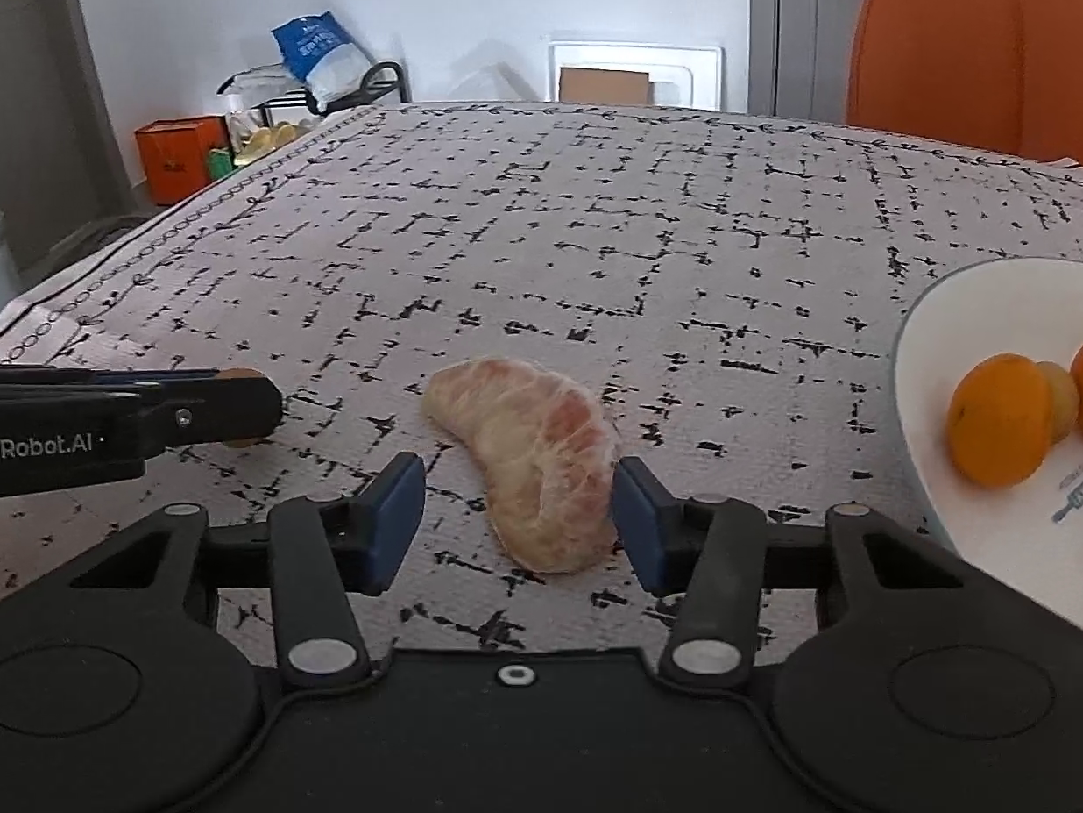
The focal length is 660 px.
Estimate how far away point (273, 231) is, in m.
0.36
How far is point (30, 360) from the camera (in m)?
0.27
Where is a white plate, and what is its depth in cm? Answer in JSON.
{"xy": [1045, 534], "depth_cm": 13.8}
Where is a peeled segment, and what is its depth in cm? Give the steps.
Position in the image: (539, 435)
Edges: (487, 486), (603, 418)
Size in the image = sqrt((603 - 487)^2 + (486 - 418)^2) = 134 px
True size: about 3.8 cm
Distance from the camera = focal length * true size / size in the image = 660 * 3.8 / 134 = 18.7 cm
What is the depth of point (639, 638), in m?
0.14
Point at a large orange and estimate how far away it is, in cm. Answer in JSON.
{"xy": [1001, 407], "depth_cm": 14.4}
